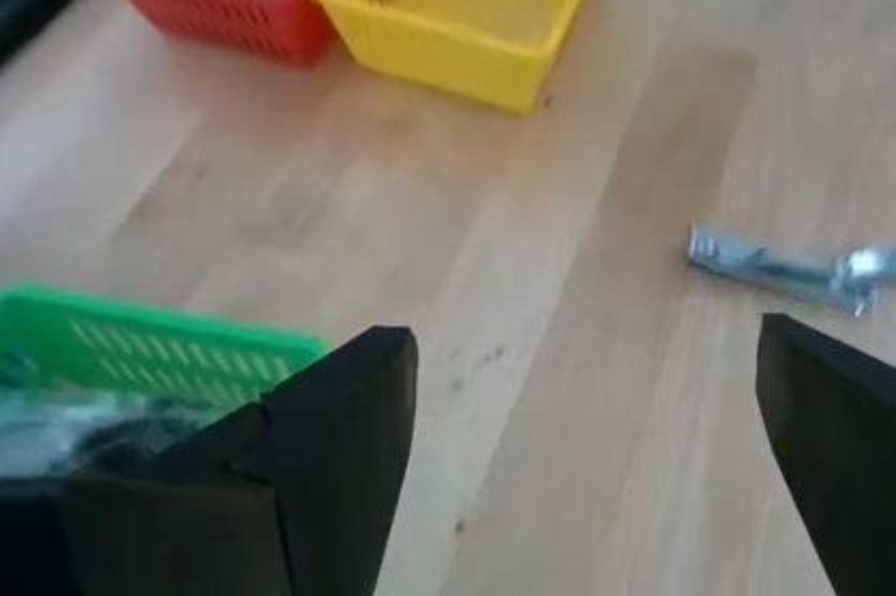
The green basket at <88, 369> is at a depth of 23.8 cm.
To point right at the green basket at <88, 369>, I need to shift 15.9 cm to the left and 7.6 cm down.
